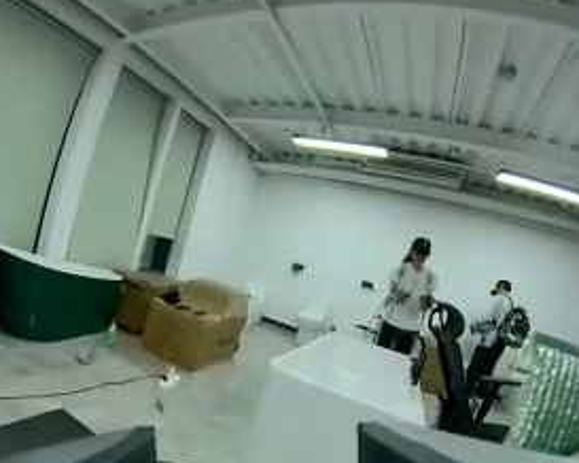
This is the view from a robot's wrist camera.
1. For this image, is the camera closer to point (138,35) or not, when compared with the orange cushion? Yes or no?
I don't see the orange cushion anywhere in the frame.
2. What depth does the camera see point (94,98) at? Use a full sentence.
The photo places point (94,98) at a depth of 8.8 feet.
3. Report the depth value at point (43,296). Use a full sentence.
The distance from the camera to point (43,296) is 6.4 feet.
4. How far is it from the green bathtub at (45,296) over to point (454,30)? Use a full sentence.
The straight-line distance between the green bathtub at (45,296) and point (454,30) is 11.9 feet.
